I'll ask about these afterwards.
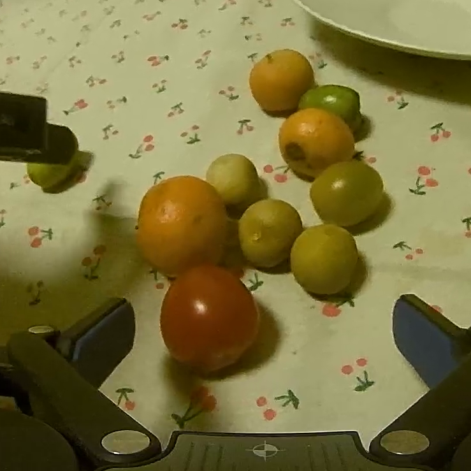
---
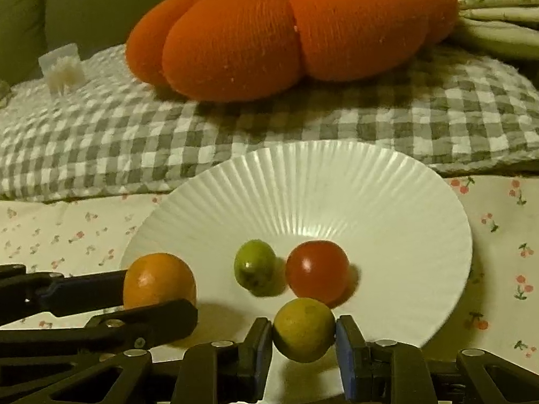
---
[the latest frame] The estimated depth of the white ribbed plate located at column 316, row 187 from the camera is 28.9 cm.
